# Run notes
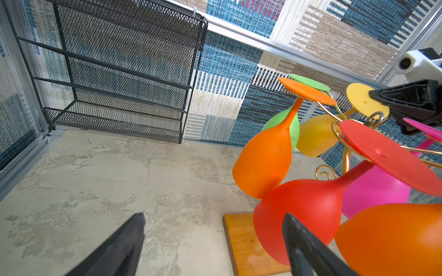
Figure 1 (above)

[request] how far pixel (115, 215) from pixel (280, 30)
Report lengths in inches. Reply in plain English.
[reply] About 25.6 inches apart.
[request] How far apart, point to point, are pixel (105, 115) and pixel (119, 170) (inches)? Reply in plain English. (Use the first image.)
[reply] Approximately 7.3 inches.
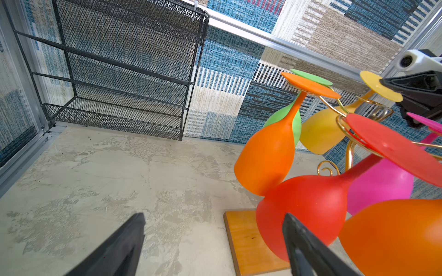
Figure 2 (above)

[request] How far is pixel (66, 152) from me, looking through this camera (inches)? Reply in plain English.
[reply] That's 16.3 inches.
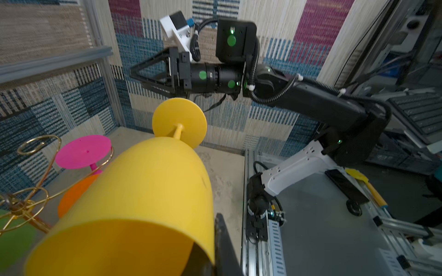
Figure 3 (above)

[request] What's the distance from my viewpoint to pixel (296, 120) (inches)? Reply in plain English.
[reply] It's about 27.4 inches away.
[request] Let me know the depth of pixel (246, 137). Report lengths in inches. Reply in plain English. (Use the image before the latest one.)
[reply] Roughly 28.2 inches.
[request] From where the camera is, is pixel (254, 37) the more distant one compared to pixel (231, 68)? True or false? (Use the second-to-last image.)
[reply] false
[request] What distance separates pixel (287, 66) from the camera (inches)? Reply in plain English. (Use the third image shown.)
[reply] It's about 22.9 inches away.
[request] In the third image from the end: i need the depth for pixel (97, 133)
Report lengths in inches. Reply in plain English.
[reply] About 20.2 inches from the camera.
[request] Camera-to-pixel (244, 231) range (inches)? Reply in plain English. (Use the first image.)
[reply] About 14.6 inches from the camera.
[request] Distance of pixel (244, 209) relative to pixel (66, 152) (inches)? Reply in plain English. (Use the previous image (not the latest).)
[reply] I'd say 19.9 inches.
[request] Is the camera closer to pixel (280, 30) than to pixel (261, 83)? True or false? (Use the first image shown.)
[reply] true
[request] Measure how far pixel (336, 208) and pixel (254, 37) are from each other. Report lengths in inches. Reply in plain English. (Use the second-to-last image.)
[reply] It's about 16.4 inches.
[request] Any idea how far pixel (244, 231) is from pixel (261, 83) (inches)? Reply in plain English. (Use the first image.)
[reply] ~18.3 inches
